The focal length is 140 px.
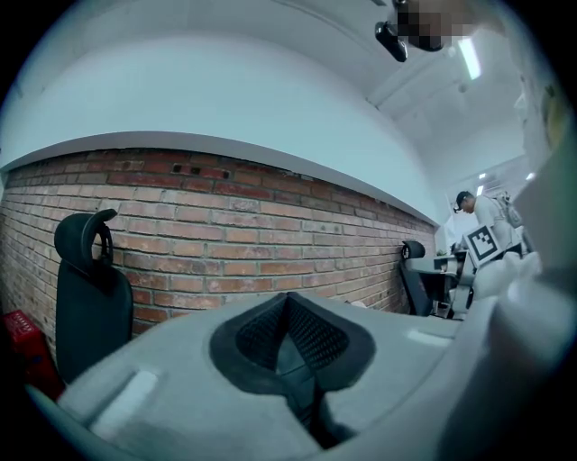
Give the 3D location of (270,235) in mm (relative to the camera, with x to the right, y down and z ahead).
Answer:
(-67, 25, 510)

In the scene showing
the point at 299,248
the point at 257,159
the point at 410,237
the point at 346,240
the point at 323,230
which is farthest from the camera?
the point at 410,237

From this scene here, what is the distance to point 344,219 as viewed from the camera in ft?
2.257

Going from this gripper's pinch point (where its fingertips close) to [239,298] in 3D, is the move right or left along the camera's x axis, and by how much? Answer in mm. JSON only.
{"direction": "left", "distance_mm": 174}

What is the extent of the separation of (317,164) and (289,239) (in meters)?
0.321

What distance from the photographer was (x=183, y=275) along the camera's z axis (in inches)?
14.33

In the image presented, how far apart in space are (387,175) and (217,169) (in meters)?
0.973

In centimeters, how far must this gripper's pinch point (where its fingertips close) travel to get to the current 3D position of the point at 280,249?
40.9

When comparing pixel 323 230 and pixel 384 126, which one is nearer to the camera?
pixel 323 230

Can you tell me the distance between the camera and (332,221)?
64.9cm

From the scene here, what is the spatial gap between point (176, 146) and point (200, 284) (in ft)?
1.596

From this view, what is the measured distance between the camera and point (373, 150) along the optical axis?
74.0 centimetres

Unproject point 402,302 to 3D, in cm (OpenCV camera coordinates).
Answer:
(94.2, 60.3, 84.4)

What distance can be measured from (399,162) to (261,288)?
4.818 ft

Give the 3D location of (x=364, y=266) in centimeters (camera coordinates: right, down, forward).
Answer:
(43.3, 21.0, 69.6)

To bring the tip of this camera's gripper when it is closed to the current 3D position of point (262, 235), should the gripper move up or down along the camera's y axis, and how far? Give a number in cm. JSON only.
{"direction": "up", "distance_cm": 2.9}

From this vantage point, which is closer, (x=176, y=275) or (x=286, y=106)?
(x=176, y=275)

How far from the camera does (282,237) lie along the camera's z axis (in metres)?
0.529

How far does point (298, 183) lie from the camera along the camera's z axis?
1.988 feet

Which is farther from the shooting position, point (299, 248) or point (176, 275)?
point (299, 248)

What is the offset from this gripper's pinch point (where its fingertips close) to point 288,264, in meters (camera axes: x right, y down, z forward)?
(-0.007, 0.084, 0.408)

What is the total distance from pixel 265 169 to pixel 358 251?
627 mm

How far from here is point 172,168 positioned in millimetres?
395

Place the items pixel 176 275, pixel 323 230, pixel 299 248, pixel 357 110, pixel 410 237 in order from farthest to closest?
pixel 410 237 > pixel 357 110 > pixel 323 230 > pixel 299 248 > pixel 176 275

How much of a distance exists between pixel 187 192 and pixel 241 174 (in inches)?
8.43

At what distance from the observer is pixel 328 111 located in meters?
0.624

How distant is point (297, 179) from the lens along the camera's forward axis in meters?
0.606
